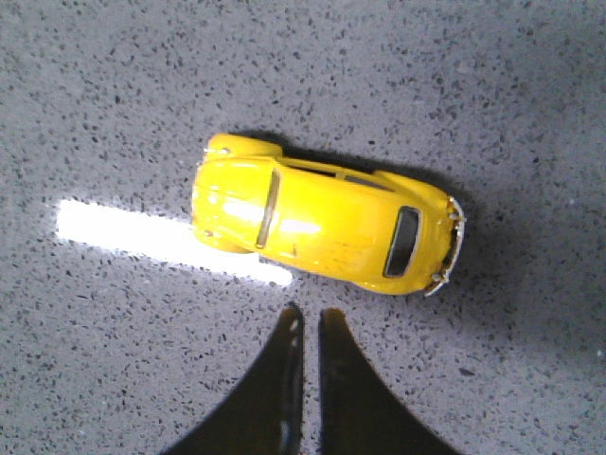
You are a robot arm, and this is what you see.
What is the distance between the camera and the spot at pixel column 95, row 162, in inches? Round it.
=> 8 in
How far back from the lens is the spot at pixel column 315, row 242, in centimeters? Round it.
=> 16 cm
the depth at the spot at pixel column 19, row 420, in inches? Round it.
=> 9 in
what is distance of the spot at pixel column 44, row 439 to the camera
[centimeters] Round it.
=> 22 cm
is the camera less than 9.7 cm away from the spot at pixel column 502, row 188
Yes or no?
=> no
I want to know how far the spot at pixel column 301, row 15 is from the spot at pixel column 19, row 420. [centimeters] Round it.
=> 23 cm
